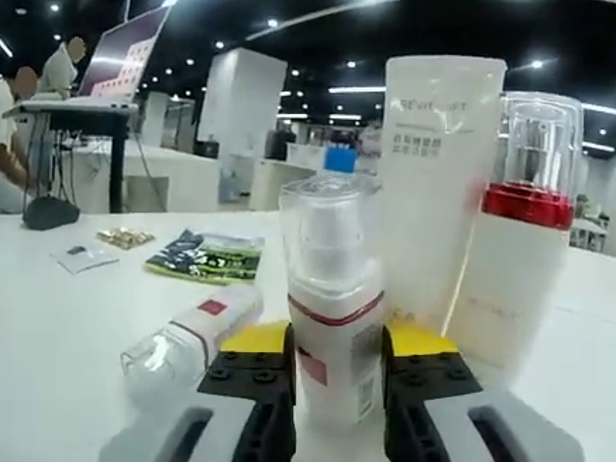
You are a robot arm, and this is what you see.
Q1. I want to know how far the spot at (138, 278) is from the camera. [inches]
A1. about 9.8 inches

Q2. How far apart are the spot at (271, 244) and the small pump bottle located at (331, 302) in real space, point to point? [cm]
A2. about 32.5 centimetres

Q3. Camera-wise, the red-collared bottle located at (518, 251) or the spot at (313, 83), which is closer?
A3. the red-collared bottle located at (518, 251)

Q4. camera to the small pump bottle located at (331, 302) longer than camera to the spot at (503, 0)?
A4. no

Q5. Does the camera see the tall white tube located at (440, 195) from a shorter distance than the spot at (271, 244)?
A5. yes

